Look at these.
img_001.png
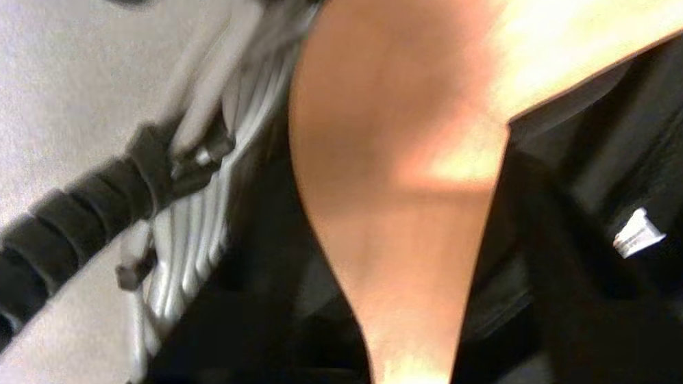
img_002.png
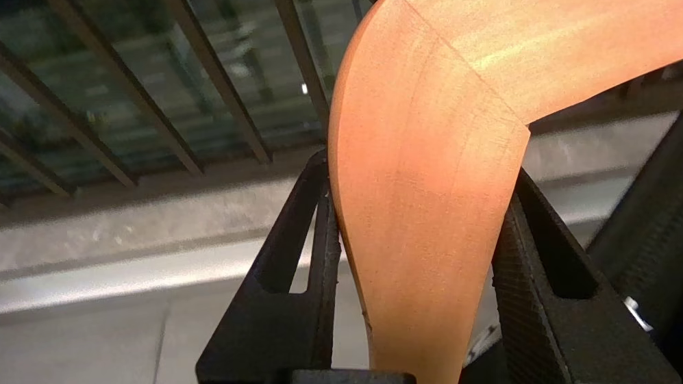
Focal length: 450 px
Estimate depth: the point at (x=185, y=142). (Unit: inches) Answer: 29.9
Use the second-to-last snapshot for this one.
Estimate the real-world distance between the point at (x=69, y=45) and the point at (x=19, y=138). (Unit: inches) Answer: 3.8
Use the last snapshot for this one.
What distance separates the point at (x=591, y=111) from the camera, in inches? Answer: 29.2
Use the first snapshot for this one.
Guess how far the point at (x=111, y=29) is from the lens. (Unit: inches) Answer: 15.1
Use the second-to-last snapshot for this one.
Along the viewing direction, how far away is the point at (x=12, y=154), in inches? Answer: 16.4
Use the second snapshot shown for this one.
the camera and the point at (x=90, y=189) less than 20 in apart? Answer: no
